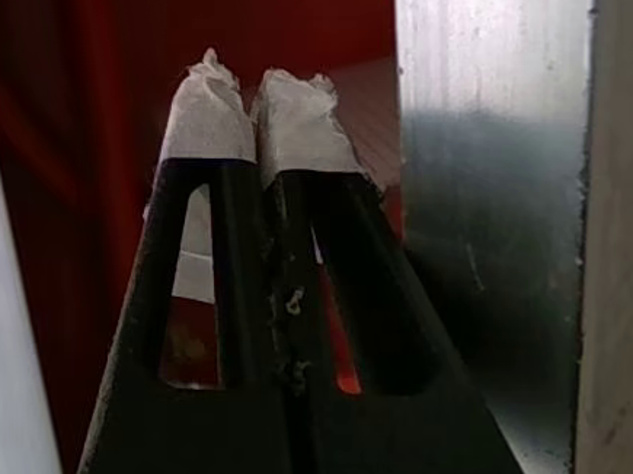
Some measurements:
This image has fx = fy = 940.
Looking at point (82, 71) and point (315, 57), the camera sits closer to point (82, 71).
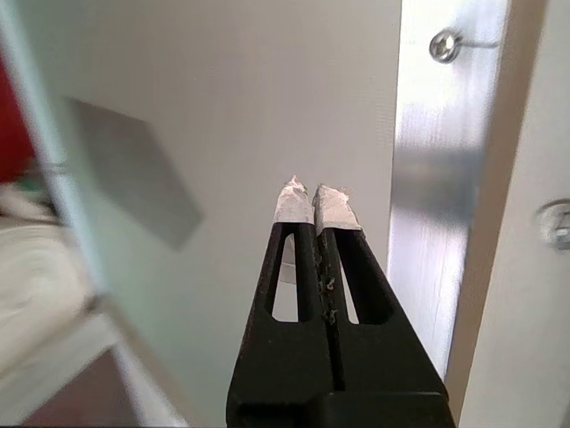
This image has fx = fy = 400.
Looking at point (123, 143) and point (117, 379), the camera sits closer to point (123, 143).
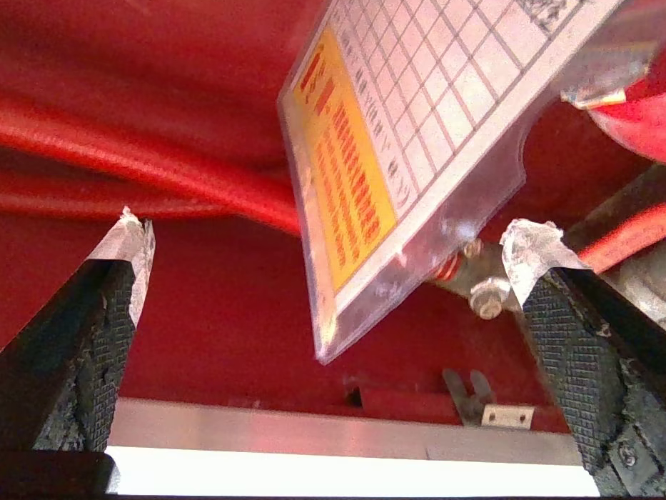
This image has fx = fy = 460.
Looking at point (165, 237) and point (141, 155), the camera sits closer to point (141, 155).
